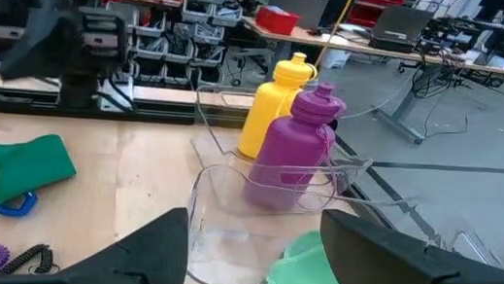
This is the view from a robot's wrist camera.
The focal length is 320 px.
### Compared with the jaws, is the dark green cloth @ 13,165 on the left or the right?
Left

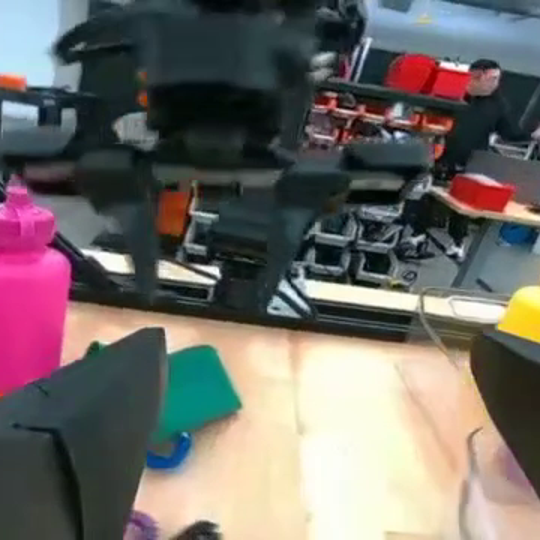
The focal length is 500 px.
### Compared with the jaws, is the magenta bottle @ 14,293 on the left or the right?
Left

